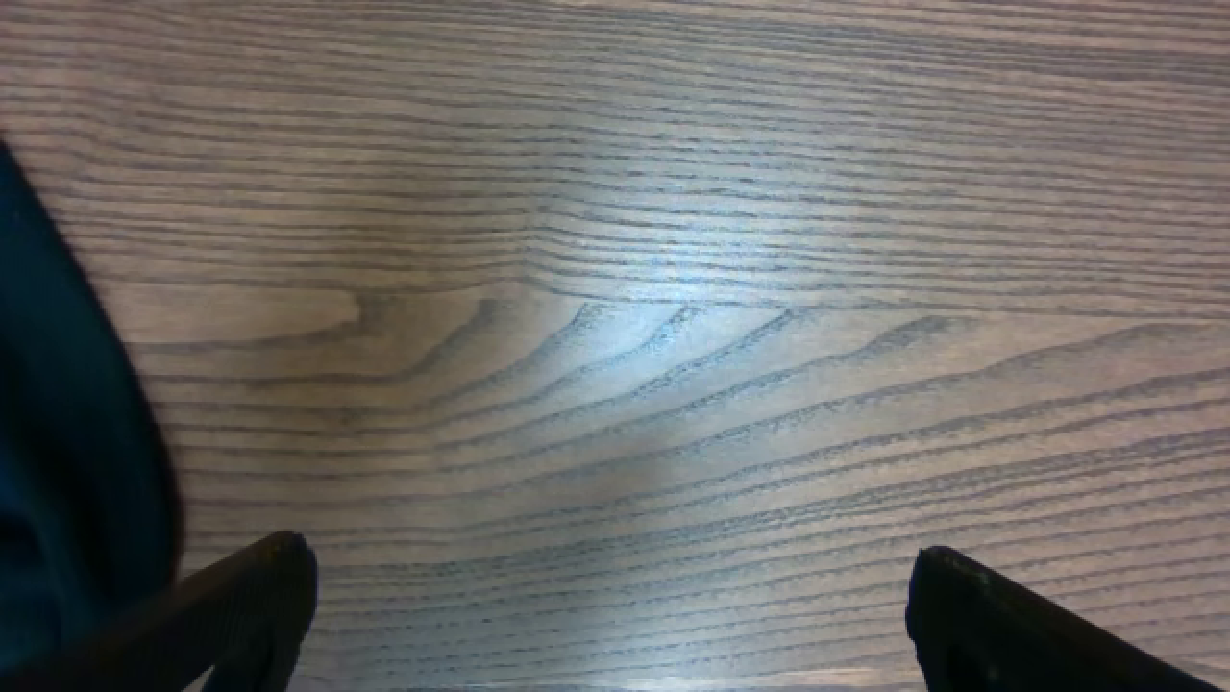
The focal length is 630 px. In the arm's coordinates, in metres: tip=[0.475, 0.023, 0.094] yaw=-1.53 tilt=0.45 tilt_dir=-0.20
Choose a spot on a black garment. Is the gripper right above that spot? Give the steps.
Black garment: pixel (87, 483)
Where the gripper would land: (577, 450)
Error right in the image ≈ -0.127 m
Error up in the image ≈ -0.005 m
Image right, in the arm's axes = (cos(yaw), sin(yaw)) = (cos(-1.53), sin(-1.53)) = (0.041, -0.999)
Image up, in the arm's axes = (-sin(yaw), cos(yaw)) = (0.999, 0.041)
Move = error right × image right + error up × image up = -0.127 × (0.041, -0.999) + (-0.005) × (0.999, 0.041) = (-0.010, 0.127) m
New position = tip + move = (0.475, 0.023) + (-0.010, 0.127) = (0.465, 0.150) m
Length of the move = √((-0.010)² + 0.127²) = 0.127 m
Lined up (within 0.02 m)? 0.127 ≥ 0.02, so no
